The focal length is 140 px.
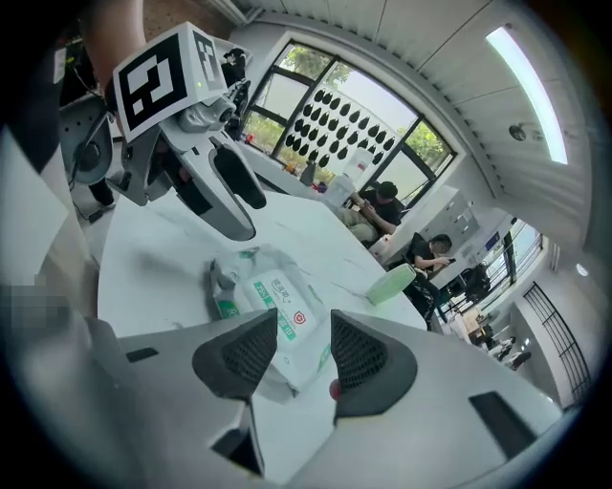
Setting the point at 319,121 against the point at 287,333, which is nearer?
the point at 287,333

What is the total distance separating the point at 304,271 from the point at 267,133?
2.95m

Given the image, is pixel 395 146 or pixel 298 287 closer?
pixel 298 287

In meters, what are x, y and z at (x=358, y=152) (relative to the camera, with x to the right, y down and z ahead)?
(0.716, -1.206, 1.716)

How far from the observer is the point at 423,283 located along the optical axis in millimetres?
1325

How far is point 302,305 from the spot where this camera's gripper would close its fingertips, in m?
0.09

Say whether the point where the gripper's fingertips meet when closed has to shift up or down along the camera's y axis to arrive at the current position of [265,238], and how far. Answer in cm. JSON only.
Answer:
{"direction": "up", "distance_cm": 5.9}

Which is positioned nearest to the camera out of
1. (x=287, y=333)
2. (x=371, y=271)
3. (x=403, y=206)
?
(x=287, y=333)

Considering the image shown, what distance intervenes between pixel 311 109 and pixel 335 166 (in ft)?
3.57

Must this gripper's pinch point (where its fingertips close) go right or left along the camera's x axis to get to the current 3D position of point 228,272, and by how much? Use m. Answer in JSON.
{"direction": "left", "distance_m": 0.085}

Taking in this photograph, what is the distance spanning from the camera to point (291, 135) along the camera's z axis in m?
2.21

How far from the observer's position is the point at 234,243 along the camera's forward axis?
235 millimetres

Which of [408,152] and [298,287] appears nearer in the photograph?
[298,287]

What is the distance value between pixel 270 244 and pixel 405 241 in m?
2.37

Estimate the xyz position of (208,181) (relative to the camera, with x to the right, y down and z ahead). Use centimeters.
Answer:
(-8.0, -4.9, 10.2)

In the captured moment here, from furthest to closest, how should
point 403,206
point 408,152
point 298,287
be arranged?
point 403,206 > point 408,152 > point 298,287

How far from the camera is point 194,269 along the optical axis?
6.32 inches

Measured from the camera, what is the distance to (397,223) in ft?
5.05

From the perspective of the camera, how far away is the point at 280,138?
7.345 feet

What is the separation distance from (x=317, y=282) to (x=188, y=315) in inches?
9.17

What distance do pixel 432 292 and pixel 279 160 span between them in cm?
304.9

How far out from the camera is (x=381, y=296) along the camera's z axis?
0.32m

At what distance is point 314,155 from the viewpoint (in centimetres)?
231.4

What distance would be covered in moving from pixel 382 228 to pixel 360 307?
1.45 m

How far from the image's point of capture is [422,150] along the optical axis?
6.055 feet

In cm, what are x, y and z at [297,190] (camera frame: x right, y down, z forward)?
(-12.3, -83.5, 230.8)

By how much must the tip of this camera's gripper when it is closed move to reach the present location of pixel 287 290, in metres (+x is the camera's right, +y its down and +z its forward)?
(-0.018, 0.016, 0.086)
